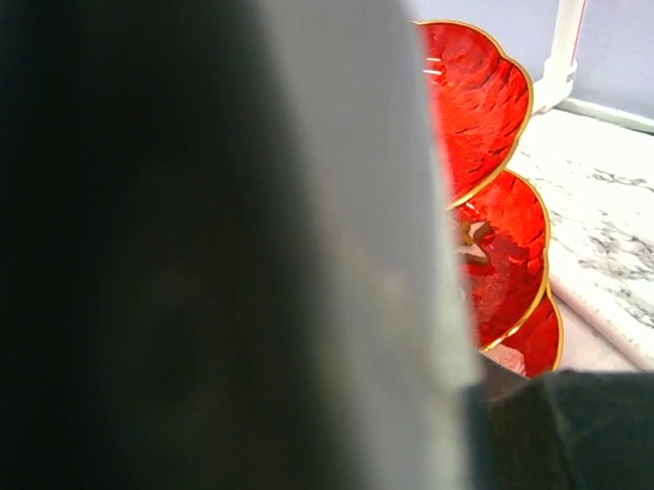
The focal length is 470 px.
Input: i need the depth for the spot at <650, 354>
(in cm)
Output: 33.9
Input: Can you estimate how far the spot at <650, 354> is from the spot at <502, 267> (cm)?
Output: 15.3
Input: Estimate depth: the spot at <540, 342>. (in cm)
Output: 35.2
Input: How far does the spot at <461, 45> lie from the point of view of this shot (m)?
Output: 0.242
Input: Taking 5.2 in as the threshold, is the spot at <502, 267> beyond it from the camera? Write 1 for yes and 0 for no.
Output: 1
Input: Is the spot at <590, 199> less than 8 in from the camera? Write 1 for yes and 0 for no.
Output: 0
